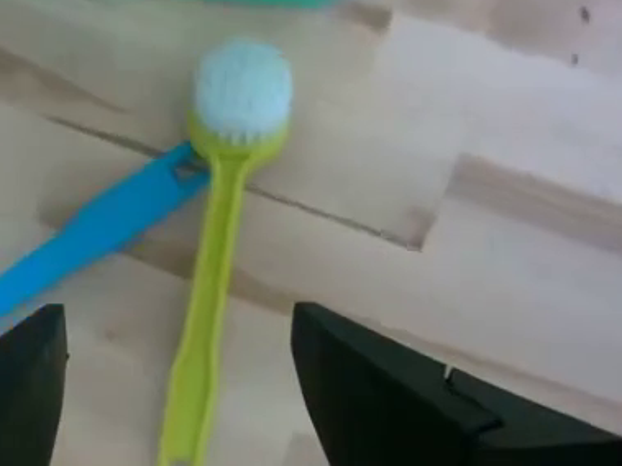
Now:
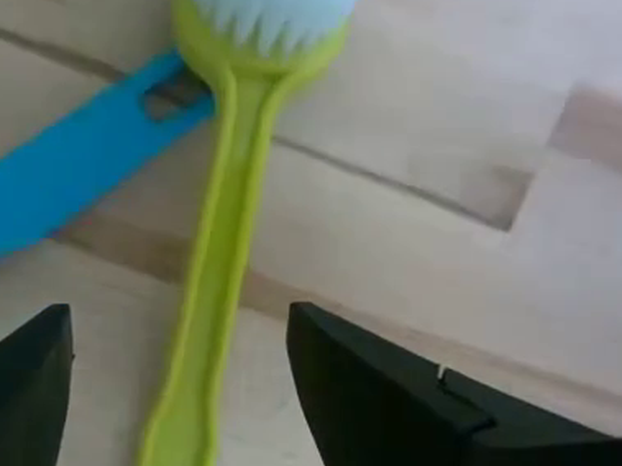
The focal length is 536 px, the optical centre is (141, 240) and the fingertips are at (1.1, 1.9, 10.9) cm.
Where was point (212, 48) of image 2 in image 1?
[206, 140]
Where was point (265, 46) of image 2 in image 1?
[237, 140]
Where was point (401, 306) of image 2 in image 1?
[352, 299]
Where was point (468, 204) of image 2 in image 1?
[389, 233]
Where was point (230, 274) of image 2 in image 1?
[223, 272]
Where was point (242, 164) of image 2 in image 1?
[223, 211]
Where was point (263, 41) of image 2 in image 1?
[236, 138]
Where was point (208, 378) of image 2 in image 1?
[210, 337]
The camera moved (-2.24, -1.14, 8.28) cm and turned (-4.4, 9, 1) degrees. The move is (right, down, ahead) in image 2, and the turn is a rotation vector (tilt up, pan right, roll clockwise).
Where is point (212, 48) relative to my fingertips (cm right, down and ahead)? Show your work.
Match in image 1: (206, 140)
Lens distortion: small
Corrected for the turn = (206, 140) rotated by (4.4, -9, -1) degrees = (120, 97)
Shift in x = 120 − 212 = -92 px
Pixels from centre = 120 − 141 = -21 px
Depth = (focal length × move right − pixels from centre × move ahead) ÷ shift = (536 × (-2.24) − (-21) × 8.28) ÷ (-92) = (-1200.64 − (-173.88)) ÷ (-92) = -1026.76 ÷ (-92) = 11.2 cm
Right of the camera = (x − centre x) × depth ÷ focal length = (212 − 141) × 11.2 ÷ 536 = 1.5 cm
Down from the camera = (y − centre y) × depth ÷ focal length = (48 − 240) × 11.2 ÷ 536 = -4.0 cm
Offset = (right, down, depth) − fingertips = (1.5, -4.0, 11.2) − (1.1, 1.9, 10.9) = (0.4, -5.9, 0.3) cm
Would the fingertips close on that exact spot? no
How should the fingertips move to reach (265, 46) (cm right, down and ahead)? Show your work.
Match in image 1: (237, 140)
Lens distortion: small
Corrected for the turn = (237, 140) rotated by (4.4, -9, -1) degrees = (151, 98)
Shift in x = 151 − 265 = -114 px
Pixels from centre = 151 − 141 = 10 px
Depth = (focal length × move right − pixels from centre × move ahead) ÷ shift = (536 × (-2.24) − 10 × 8.28) ÷ (-114) = (-1200.64 − 82.8) ÷ (-114) = -1283.44 ÷ (-114) = 11.3 cm
Right of the camera = (x − centre x) × depth ÷ focal length = (265 − 141) × 11.3 ÷ 536 = 2.6 cm
Down from the camera = (y − centre y) × depth ÷ focal length = (46 − 240) × 11.3 ÷ 536 = -4.1 cm
Offset = (right, down, depth) − fingertips = (2.6, -4.1, 11.3) − (1.1, 1.9, 10.9) = (1.5, -6.0, 0.4) cm
Would the fingertips close on that exact spot? no
